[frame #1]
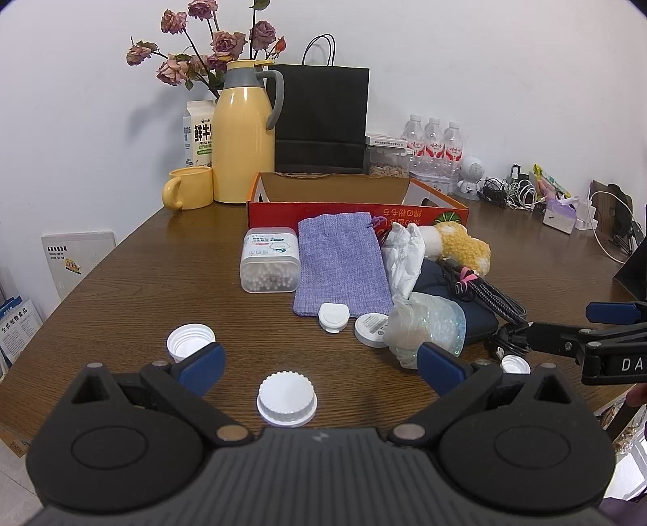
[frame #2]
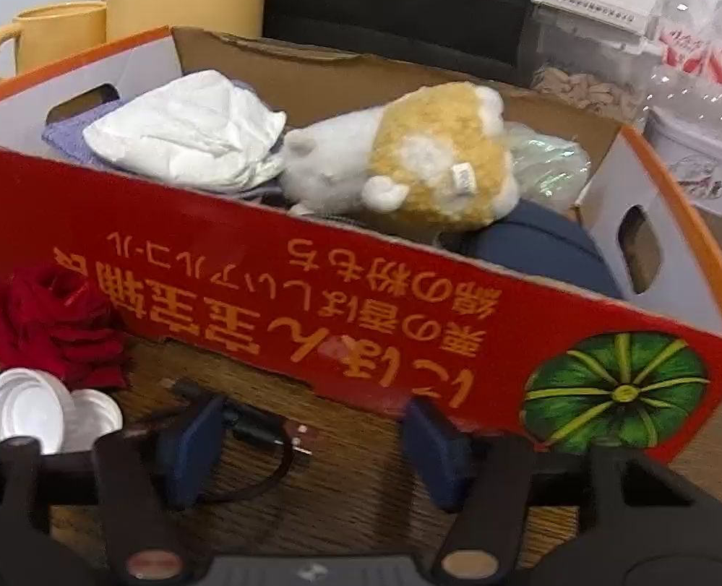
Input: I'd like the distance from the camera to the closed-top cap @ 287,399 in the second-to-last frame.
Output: Around 18.5 cm.
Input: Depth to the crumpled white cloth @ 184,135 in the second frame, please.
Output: Maybe 22.0 cm.
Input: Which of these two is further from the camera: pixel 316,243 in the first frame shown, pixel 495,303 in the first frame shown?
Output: It's pixel 316,243 in the first frame shown.
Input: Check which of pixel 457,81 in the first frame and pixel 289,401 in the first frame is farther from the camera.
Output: That's pixel 457,81 in the first frame.
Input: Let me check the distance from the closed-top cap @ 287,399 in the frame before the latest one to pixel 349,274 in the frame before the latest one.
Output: I get 17.6 cm.
